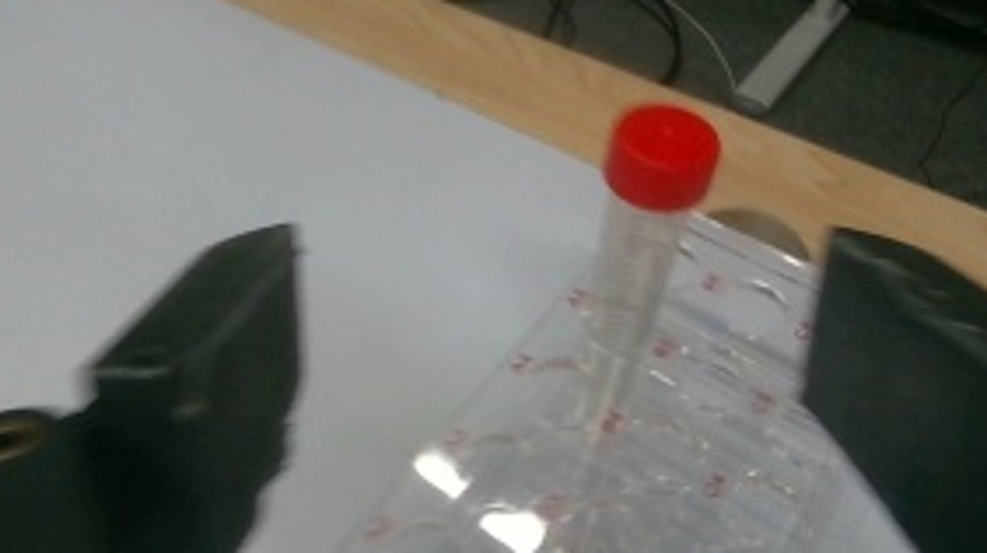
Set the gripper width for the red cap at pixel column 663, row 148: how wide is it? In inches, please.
0.8

